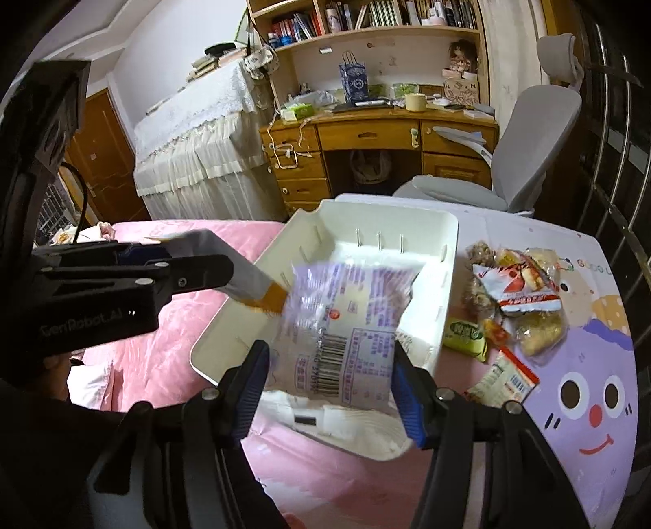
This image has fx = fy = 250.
What's the depth of point column 192, row 275 in this frame? Report lengths in centimeters. Tell me briefly.
=> From where the picture was taken, point column 192, row 275 is about 10.7 cm away.
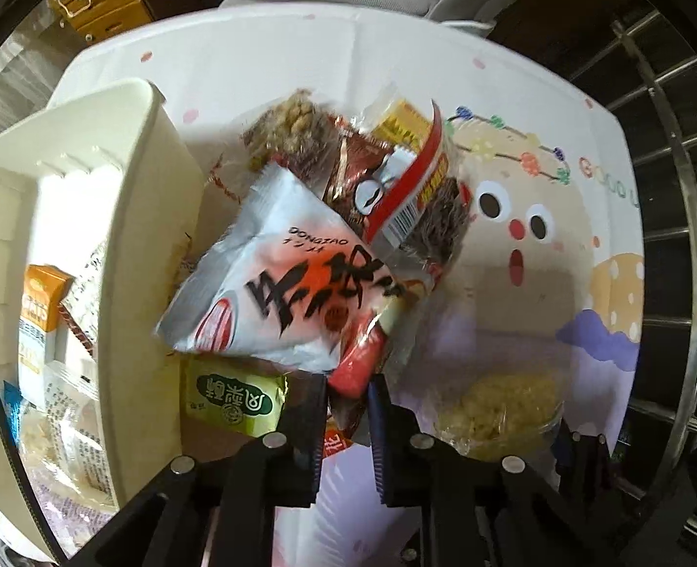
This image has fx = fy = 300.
What's the depth of point column 273, row 284 in this frame? Report lengths in centimeters. Tell me briefly.
=> From where the picture was taken, point column 273, row 284 is about 10.5 cm away.
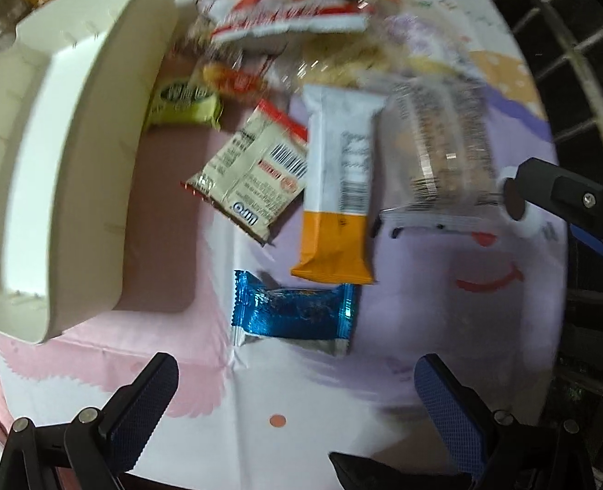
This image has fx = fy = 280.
What's the depth of point column 167, row 153 in this frame? Report lengths in centimeters. Tell me briefly.
=> From where the picture was taken, point column 167, row 153 is about 18.4 cm away.
